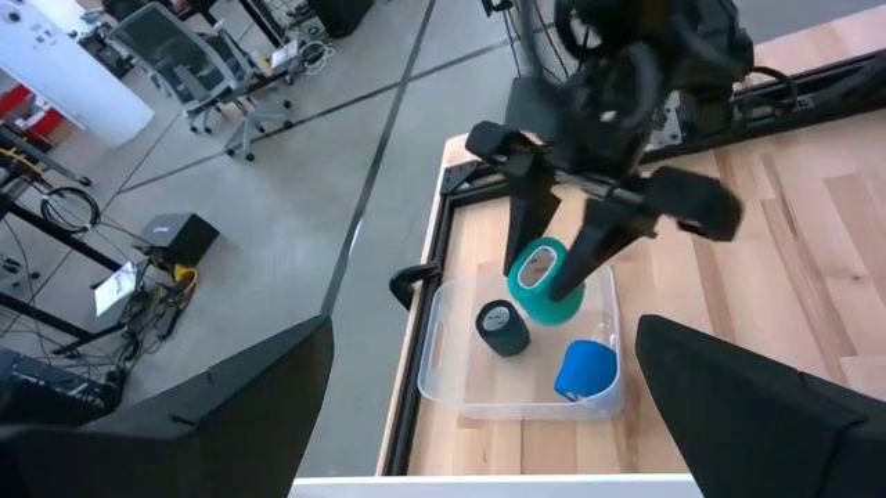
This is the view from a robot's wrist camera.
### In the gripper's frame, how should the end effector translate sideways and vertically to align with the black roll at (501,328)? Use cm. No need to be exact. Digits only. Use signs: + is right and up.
(5, -18)

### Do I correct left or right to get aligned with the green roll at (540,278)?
right

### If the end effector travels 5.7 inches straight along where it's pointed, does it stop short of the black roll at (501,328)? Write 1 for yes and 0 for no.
1

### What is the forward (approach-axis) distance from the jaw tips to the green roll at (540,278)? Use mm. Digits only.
186

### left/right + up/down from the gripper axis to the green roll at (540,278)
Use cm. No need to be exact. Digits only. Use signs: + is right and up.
(5, -7)

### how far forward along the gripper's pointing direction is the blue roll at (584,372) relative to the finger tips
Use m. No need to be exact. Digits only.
0.26

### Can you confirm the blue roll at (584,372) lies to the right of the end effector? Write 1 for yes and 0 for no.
1

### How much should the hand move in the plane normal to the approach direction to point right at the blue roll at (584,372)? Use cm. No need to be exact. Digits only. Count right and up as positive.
(12, -19)

